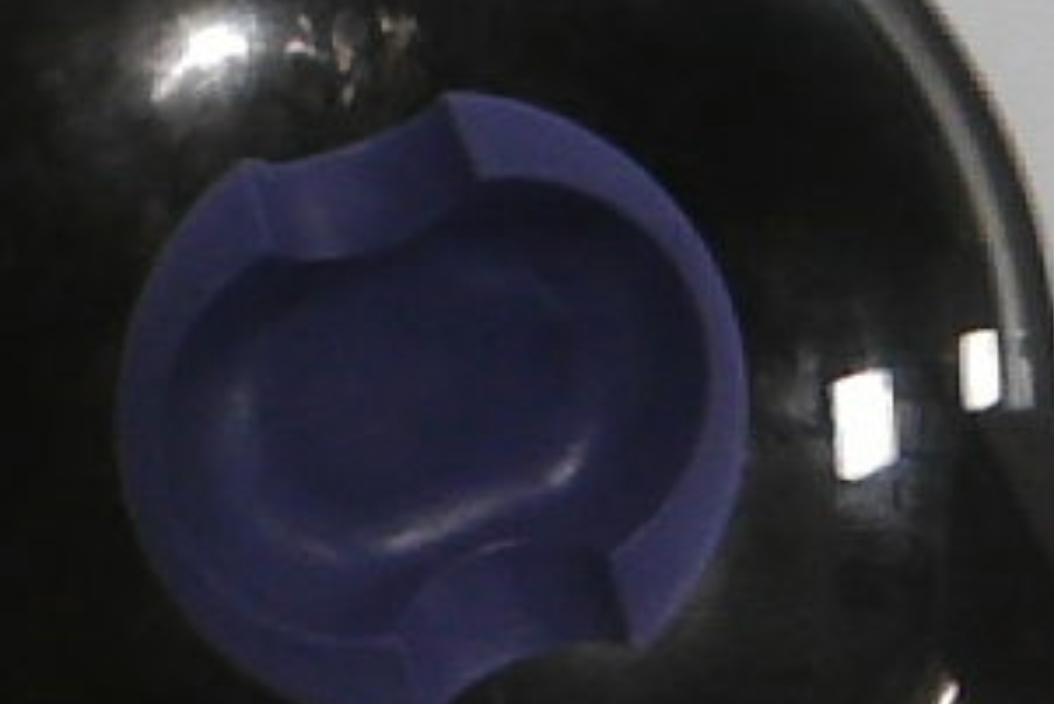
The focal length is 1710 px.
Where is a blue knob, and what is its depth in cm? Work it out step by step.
Position in the image: (432, 383)
Edges: (139, 528), (722, 289)
Span in the image = √((722 − 139)² + (528 − 289)²) = 630 px
Actual span ≈ 6.0 cm
Depth = focal length × actual span ÷ span in the image = 1710 × 6.0 ÷ 630 = 16.3 cm
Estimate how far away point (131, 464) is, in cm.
15.9
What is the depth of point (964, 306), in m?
0.220
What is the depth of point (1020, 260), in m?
0.221
